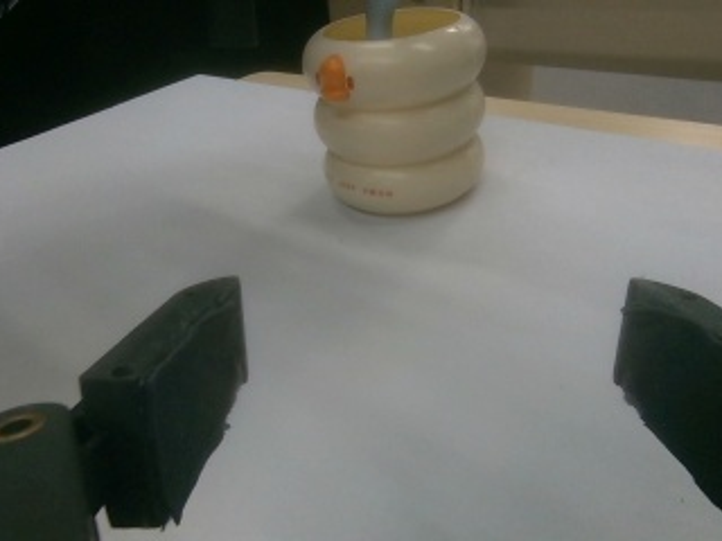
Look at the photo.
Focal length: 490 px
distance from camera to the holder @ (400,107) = 255 mm.
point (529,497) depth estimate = 155 mm.
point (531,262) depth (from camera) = 248 mm.
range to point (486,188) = 311 mm.
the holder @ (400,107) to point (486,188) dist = 88 mm.
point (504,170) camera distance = 328 mm.
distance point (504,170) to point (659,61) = 1433 mm.
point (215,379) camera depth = 82 mm.
